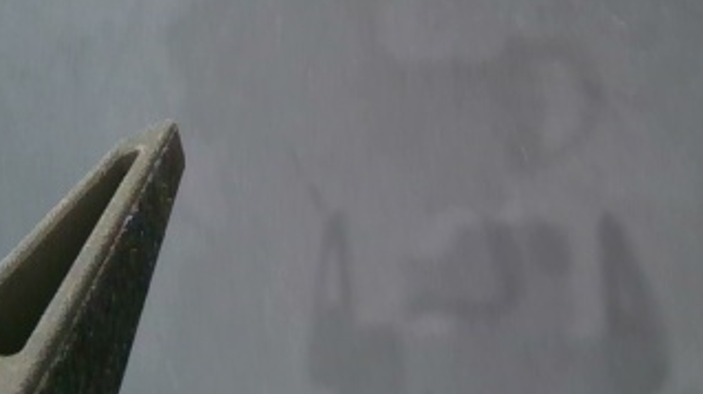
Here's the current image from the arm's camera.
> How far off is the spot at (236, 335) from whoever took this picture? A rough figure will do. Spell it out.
twenty-eight centimetres
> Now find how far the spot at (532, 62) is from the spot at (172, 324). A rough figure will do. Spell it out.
seventeen centimetres
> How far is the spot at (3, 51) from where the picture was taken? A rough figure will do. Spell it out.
thirty centimetres
